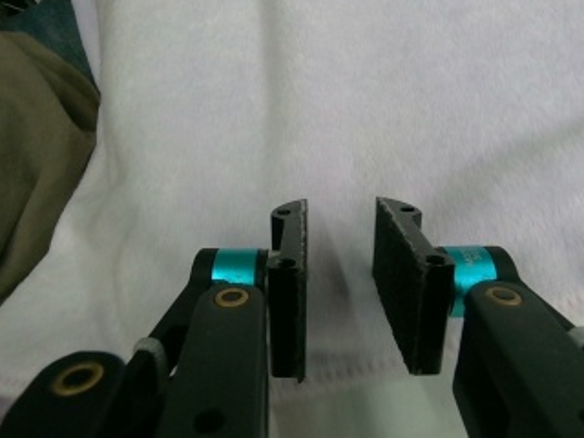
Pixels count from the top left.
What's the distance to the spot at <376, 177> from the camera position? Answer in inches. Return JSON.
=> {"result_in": 6.2}
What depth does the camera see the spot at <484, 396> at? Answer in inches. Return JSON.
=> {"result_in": 2.6}
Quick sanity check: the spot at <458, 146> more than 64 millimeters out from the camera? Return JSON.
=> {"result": true}
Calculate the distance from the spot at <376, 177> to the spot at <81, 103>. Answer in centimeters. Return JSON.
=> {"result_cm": 21.7}
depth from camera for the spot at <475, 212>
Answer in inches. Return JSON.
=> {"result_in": 5.8}
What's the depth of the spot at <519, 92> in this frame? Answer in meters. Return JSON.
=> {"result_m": 0.151}
